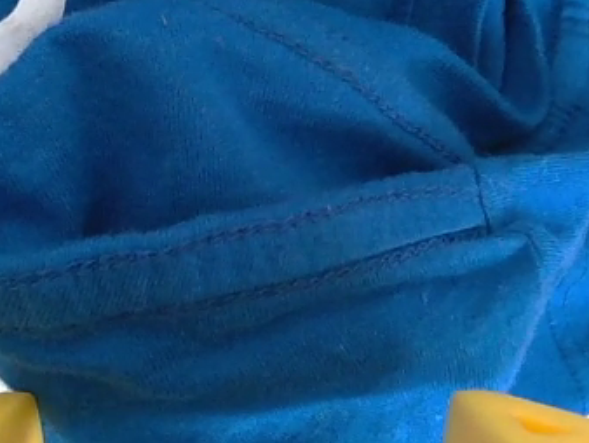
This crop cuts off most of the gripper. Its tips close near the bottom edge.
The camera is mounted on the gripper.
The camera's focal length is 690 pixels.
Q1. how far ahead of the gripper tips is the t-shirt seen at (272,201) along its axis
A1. Approx. 21mm.

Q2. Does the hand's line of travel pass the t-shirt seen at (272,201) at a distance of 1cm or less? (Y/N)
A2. N

